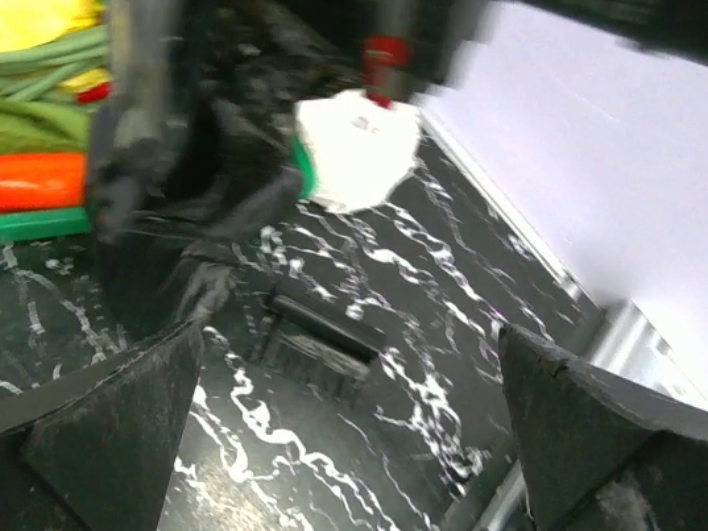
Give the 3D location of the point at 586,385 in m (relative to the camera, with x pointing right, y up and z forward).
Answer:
(0.044, -0.023, 0.097)

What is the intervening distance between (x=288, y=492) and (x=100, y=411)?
1.323 feet

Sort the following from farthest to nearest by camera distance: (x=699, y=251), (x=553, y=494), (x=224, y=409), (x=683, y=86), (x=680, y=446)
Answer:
(x=699, y=251)
(x=683, y=86)
(x=224, y=409)
(x=553, y=494)
(x=680, y=446)

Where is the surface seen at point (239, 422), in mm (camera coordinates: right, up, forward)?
(-103, -140, 458)

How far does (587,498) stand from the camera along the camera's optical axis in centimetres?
9.6

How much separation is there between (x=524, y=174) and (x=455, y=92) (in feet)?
0.47

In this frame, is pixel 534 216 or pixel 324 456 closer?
pixel 324 456

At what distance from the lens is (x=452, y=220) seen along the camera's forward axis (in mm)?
633

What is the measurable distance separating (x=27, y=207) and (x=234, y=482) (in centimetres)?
27.9

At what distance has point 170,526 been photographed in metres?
0.41

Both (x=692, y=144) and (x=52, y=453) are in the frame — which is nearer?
(x=52, y=453)

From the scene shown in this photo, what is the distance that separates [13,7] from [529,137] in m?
0.56

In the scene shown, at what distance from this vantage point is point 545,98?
618 mm

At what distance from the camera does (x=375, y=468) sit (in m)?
0.49

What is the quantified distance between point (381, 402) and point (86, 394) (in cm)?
45.1

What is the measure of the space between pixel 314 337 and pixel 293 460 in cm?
11.6

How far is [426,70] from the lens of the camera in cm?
11.4

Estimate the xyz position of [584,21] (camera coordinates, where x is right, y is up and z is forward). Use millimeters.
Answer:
(46, 48, 101)

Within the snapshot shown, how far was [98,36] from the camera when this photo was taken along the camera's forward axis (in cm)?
42.5

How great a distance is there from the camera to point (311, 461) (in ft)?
1.55

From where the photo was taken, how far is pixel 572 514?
10.2 cm

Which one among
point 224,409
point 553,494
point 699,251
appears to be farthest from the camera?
point 699,251

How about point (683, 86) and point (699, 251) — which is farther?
point (699, 251)
